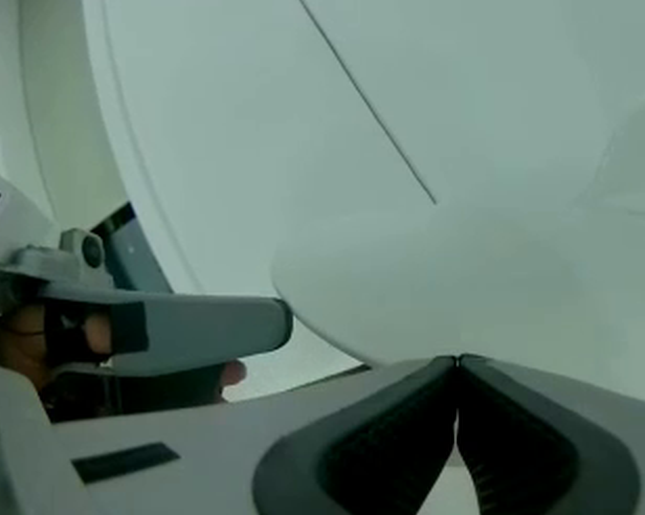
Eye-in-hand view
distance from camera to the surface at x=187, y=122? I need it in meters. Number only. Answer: 1.027
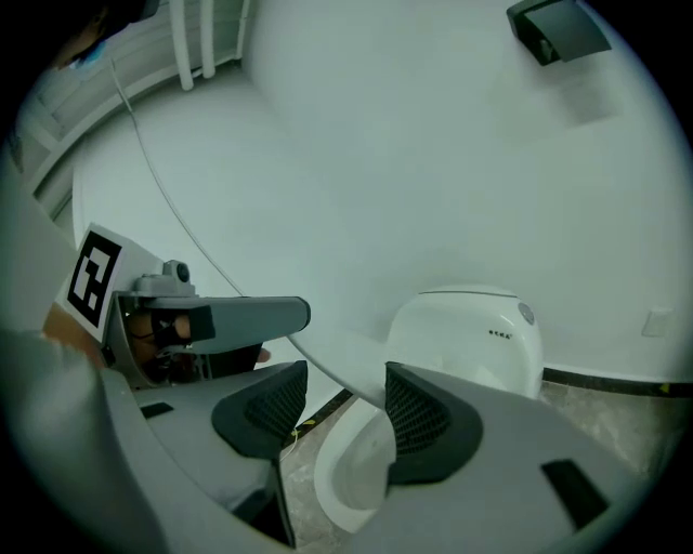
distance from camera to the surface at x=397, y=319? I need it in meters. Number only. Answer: 0.484
